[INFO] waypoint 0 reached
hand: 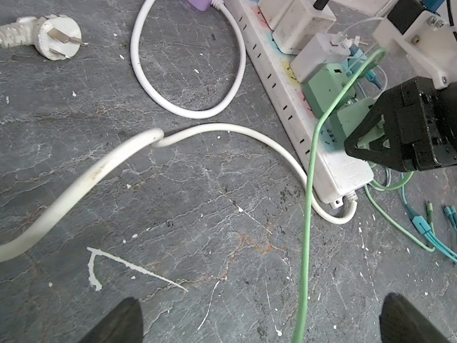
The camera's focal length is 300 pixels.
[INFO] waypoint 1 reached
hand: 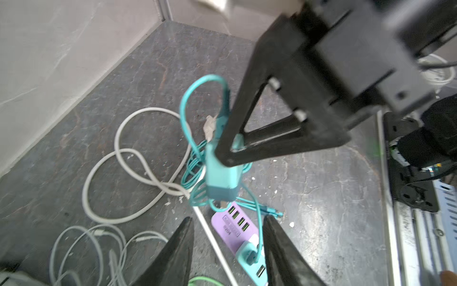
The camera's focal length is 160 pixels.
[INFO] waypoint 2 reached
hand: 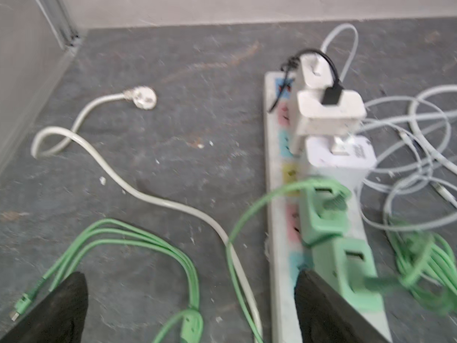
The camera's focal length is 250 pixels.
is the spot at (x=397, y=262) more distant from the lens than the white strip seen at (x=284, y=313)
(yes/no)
yes

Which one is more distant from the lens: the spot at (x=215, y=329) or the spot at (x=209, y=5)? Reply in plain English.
Of the spot at (x=215, y=329) and the spot at (x=209, y=5), the more distant from the viewpoint is the spot at (x=209, y=5).

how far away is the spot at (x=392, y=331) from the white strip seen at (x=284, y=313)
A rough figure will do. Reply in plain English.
The direct distance between the white strip seen at (x=284, y=313) and the spot at (x=392, y=331) works out to 0.09 m.

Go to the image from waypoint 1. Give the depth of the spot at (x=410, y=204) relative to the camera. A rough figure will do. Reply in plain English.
From the lens, the spot at (x=410, y=204) is about 0.29 m away.

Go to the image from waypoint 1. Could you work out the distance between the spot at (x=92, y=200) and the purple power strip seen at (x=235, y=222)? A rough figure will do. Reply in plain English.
The actual distance between the spot at (x=92, y=200) and the purple power strip seen at (x=235, y=222) is close to 0.27 m.

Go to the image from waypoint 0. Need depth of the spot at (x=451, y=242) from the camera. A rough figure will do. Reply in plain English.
From the look of it, the spot at (x=451, y=242) is 0.42 m from the camera.

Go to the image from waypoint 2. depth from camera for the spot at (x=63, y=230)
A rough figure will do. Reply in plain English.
The scene depth at the spot at (x=63, y=230) is 0.26 m.

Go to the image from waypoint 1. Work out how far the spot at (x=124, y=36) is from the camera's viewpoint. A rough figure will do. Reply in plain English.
The distance between the lens and the spot at (x=124, y=36) is 0.50 m.

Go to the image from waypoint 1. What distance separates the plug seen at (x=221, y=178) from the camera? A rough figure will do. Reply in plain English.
The plug seen at (x=221, y=178) appears at a camera distance of 0.12 m.

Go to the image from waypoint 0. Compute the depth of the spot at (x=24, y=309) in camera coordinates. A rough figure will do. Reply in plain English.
The scene depth at the spot at (x=24, y=309) is 0.18 m.

